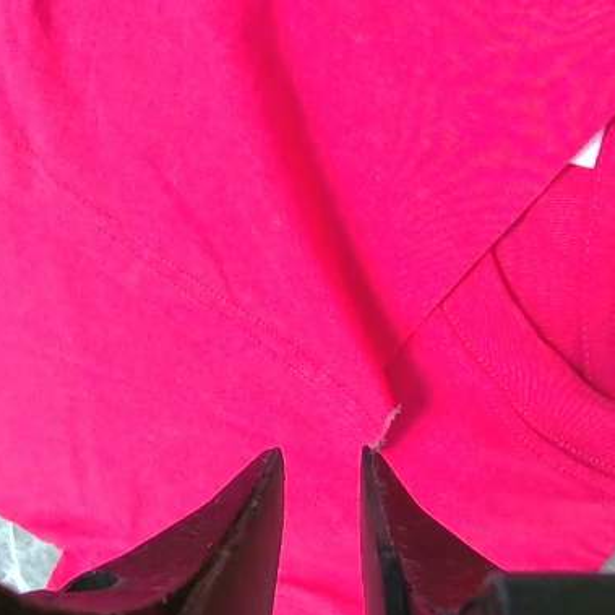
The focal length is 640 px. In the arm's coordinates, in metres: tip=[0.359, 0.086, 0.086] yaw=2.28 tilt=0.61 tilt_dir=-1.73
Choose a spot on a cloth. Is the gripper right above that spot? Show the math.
Cloth: pixel (132, 250)
Spot straight below the gripper: (418, 360)
Gap right in the picture ≈ -0.113 m
Gap up in the picture ≈ 0.027 m
Picture right, in the arm's axes = (cos(yaw), sin(yaw)) = (cos(2.28), sin(2.28)) = (-0.651, 0.759)
Picture up, in the arm's axes = (-sin(yaw), cos(yaw)) = (-0.759, -0.651)
Move = gap right · picture right + gap up · picture up = -0.113 · (-0.651, 0.759) + 0.027 · (-0.759, -0.651) = (0.053, -0.103) m
Target = tip + move = (0.359, 0.086) + (0.053, -0.103) = (0.412, -0.017) m
Length of the move = √(0.053² + (-0.103)²) = 0.116 m
Lined up (within 0.02 m)? 0.116 ≥ 0.02, so no
